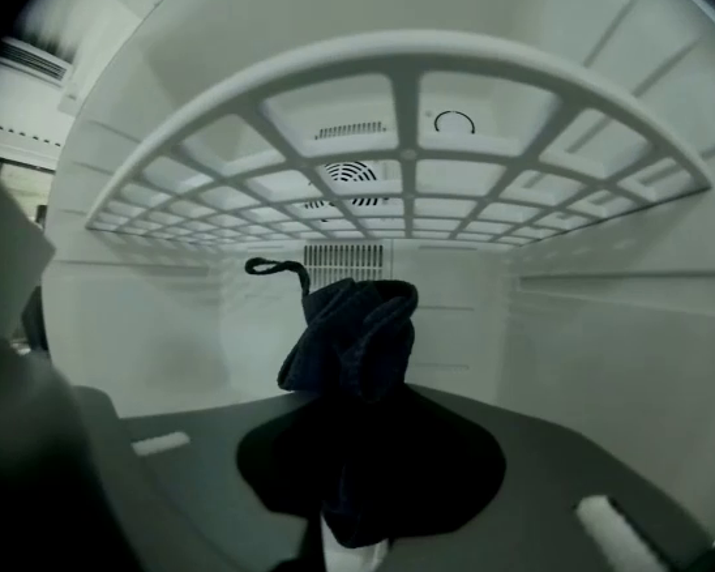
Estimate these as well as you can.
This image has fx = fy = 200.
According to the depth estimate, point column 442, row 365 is 18cm from the camera.
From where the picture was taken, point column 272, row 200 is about 9cm away.
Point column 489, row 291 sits 17cm from the camera.
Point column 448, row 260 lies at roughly 18cm from the camera.
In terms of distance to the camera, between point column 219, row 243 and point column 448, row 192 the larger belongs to point column 219, row 243.
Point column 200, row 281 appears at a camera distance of 21cm.
